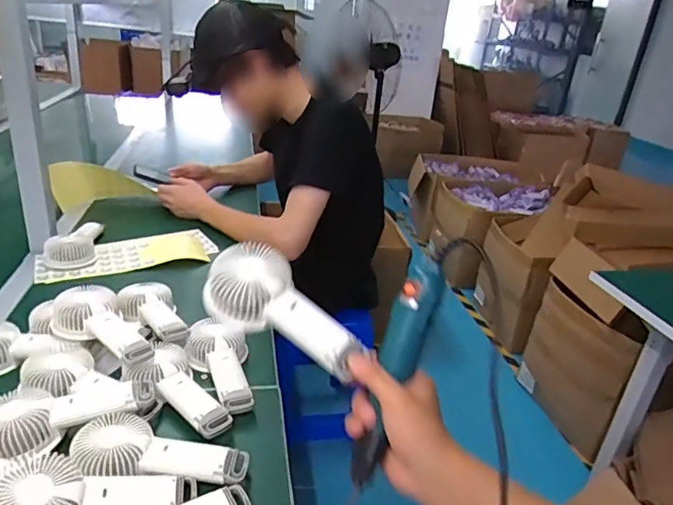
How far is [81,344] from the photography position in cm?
66.7

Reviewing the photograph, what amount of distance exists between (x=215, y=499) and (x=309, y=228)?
0.602m

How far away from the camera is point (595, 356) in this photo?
1.454 metres

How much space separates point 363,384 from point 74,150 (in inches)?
94.76

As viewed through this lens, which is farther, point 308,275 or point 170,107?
point 170,107

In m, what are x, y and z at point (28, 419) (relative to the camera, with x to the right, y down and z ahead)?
(-0.326, 0.176, 0.537)

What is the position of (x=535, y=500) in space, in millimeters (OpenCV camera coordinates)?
(159, 198, 405)

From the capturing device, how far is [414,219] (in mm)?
2820

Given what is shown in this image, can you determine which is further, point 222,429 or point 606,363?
point 606,363

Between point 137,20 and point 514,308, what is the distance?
204.2cm

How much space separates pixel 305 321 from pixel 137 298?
387 millimetres

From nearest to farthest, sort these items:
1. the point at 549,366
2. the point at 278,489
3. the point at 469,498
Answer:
1. the point at 469,498
2. the point at 278,489
3. the point at 549,366

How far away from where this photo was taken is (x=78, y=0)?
2.198 metres

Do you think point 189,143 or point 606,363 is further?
point 189,143

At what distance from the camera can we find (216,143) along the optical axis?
2.339 meters

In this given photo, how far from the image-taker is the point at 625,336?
4.545 feet

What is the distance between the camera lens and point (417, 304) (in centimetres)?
45.9

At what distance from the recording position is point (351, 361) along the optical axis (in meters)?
0.466

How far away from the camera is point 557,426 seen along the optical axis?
168.3 cm

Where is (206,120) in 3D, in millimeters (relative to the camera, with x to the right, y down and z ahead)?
(-595, -605, 2321)

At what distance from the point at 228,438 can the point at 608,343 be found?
1.210 metres

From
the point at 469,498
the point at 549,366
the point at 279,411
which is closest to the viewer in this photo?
the point at 469,498

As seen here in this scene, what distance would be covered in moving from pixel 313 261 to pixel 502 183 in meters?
1.551
